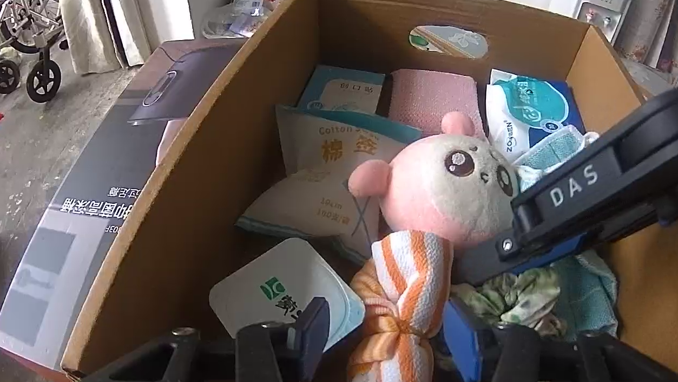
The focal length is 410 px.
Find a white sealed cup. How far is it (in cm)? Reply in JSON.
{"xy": [269, 292], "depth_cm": 20.4}
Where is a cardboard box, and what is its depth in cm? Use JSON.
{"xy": [209, 145], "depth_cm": 21.1}
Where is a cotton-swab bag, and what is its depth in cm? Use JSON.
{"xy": [328, 173], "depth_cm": 27.9}
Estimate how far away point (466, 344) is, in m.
0.109
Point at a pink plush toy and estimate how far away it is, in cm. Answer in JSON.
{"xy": [448, 183], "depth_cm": 22.9}
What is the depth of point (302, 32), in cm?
34.3
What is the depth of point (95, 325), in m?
0.120
